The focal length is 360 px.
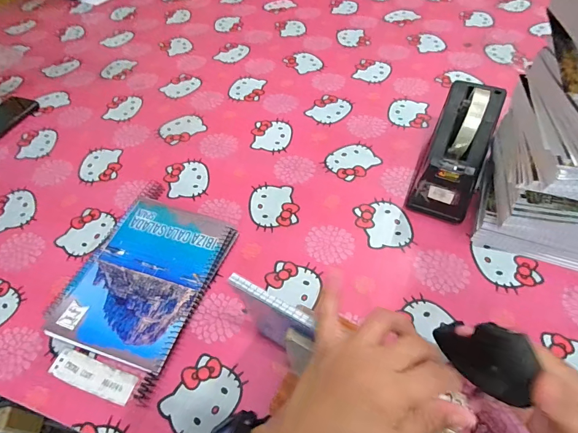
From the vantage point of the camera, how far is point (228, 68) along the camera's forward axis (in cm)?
77.9

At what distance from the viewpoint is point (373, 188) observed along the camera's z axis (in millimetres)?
549

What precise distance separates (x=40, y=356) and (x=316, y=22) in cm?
86.8

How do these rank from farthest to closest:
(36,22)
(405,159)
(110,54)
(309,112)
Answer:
(36,22), (110,54), (309,112), (405,159)

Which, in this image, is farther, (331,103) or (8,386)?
(331,103)

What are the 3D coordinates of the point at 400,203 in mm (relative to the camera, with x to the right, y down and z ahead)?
(163, -18, 527)

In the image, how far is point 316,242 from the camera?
1.638 feet

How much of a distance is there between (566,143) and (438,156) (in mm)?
162

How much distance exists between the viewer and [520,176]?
14.92 inches

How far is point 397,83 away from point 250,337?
0.562 meters

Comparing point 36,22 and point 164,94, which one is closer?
point 164,94

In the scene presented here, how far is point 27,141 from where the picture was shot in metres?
0.681

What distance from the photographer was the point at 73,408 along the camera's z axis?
393 mm

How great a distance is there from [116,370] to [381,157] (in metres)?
0.476

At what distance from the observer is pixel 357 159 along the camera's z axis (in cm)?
58.8

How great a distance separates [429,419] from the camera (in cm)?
21.1

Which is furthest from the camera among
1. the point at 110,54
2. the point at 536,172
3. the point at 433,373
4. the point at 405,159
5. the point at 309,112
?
the point at 110,54

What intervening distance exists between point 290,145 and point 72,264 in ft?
1.251

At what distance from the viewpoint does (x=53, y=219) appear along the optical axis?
21.88 inches

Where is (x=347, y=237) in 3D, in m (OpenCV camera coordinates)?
(0.082, 0.029, 0.500)

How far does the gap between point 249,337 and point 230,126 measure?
394 mm

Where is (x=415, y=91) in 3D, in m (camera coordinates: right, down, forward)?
(0.244, -0.242, 0.692)

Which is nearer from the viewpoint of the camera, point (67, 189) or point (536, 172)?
point (536, 172)
